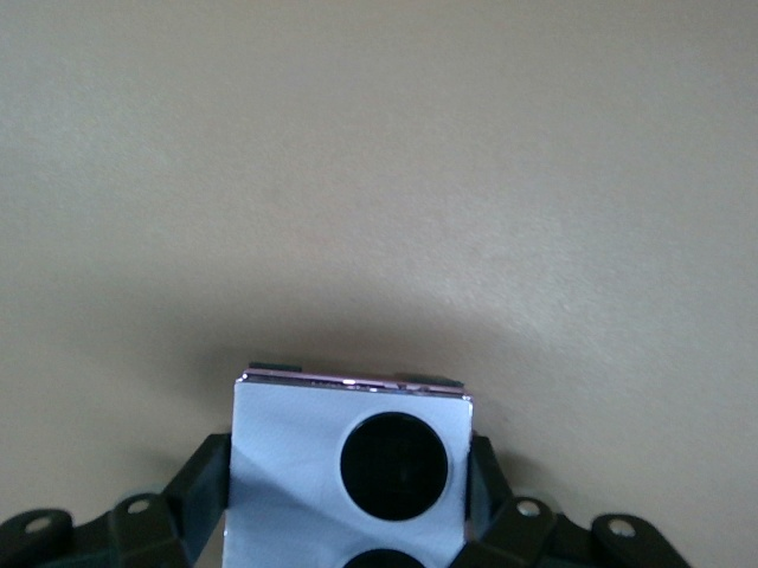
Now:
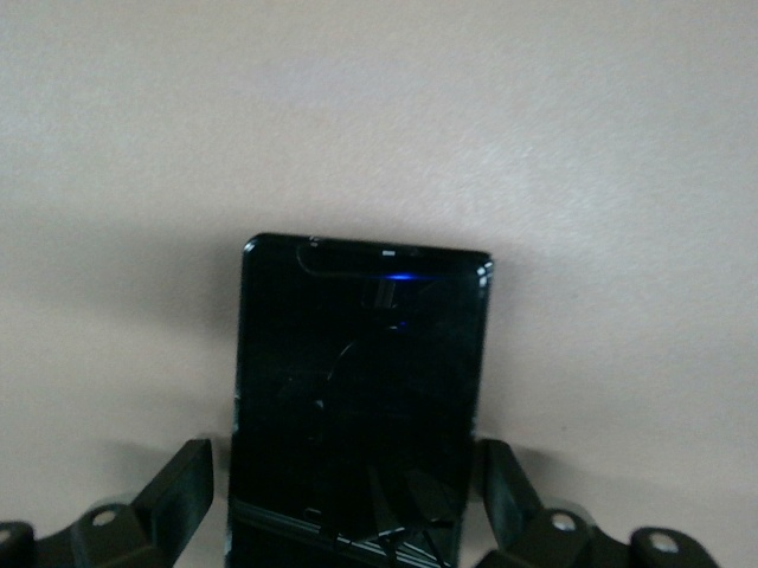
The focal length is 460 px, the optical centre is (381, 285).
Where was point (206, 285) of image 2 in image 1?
[187, 357]
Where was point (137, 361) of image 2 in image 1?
[114, 415]
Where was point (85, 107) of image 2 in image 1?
[120, 196]
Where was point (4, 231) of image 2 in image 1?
[29, 285]
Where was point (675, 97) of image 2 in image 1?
[599, 260]
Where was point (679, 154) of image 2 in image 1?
[599, 306]
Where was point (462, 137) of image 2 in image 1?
[420, 267]
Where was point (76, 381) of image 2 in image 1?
[56, 424]
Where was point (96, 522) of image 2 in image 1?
on the gripper
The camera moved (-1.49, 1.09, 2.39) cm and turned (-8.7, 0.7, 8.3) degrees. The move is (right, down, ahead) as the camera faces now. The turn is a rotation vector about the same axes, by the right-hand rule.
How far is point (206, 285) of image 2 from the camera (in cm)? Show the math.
Match in image 1: (187, 357)
Lens distortion: small
Without the rotation = (187, 357) rotated by (8.7, -0.7, -8.3) degrees = (191, 314)
Parallax in y = 314 - 285 = 29 px
Pixels from centre = 314 - 285 = 29 px
Depth = (focal length * move down - pixels from centre * move ahead) / parallax = (460 * 1.09 - 29 * 2.39) / 29 = (501.4 - 69.31) / 29 = 432.09 / 29 = 14.9 cm
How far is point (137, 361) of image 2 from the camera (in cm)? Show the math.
Match in image 1: (114, 415)
Lens distortion: small
Without the rotation = (114, 415) rotated by (8.7, -0.7, -8.3) degrees = (132, 379)
Parallax in y = 379 - 361 = 18 px
Pixels from centre = 379 - 285 = 94 px
Depth = (focal length * move down - pixels from centre * move ahead) / parallax = (460 * 1.09 - 94 * 2.39) / 18 = (501.4 - 224.66) / 18 = 276.74 / 18 = 15.4 cm
